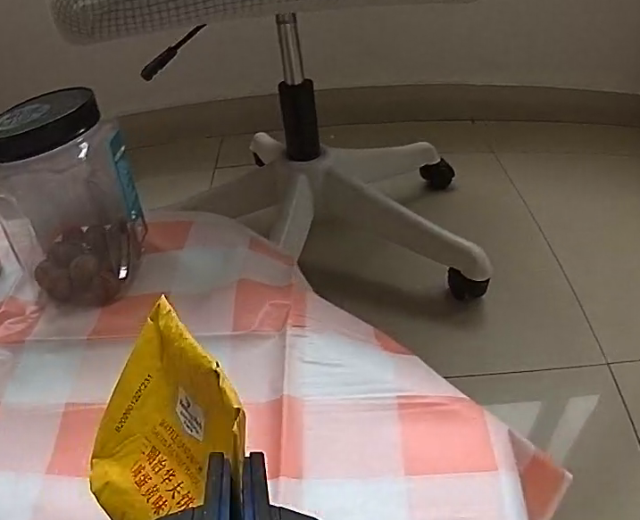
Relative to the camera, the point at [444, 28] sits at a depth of 1.152 m.
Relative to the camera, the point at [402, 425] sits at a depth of 0.315 m.
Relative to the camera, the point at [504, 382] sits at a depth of 0.662 m.
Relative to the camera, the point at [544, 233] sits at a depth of 0.906 m.
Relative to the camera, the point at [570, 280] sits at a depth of 0.807 m.
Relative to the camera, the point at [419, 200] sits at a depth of 0.996 m.
